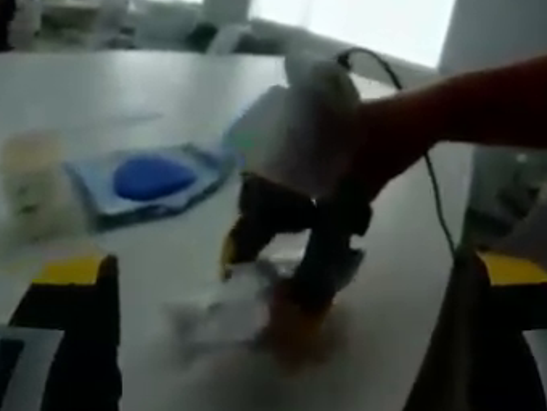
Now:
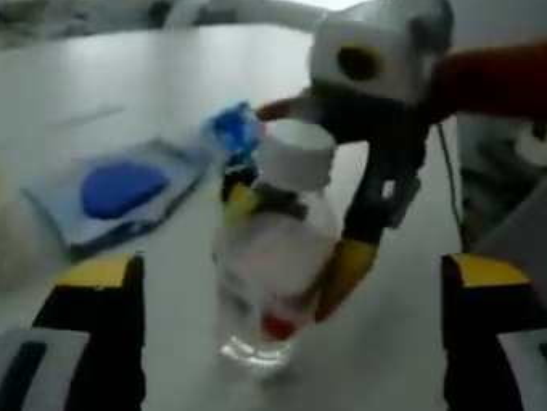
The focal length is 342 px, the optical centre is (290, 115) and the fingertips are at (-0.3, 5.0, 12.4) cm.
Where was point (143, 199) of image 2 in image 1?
[171, 189]
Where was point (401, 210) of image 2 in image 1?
[366, 221]
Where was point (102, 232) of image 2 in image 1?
[130, 209]
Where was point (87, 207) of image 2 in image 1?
[118, 188]
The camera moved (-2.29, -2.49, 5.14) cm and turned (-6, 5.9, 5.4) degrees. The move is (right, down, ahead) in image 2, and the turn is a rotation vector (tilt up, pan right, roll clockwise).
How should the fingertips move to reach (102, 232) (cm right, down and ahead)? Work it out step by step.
In image 1: (130, 209)
Lens distortion: too large to triangulate
Depth by eye ≈ 26.2 cm
Right of the camera ≈ -17.0 cm
Down from the camera ≈ 10.6 cm
Offset = (right, down, depth) − fingertips = (-17.0, 10.6, 26.2) − (-0.3, 5.0, 12.4) = (-16.7, 5.6, 13.8) cm
Between the fingers? no
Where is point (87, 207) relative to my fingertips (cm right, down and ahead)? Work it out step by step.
In image 1: (118, 188)
Lens distortion: too large to triangulate
Depth by eye ≈ 28.4 cm
Right of the camera ≈ -19.9 cm
Down from the camera ≈ 9.0 cm
Offset = (right, down, depth) − fingertips = (-19.9, 9.0, 28.4) − (-0.3, 5.0, 12.4) = (-19.6, 4.0, 16.0) cm
Between the fingers? no
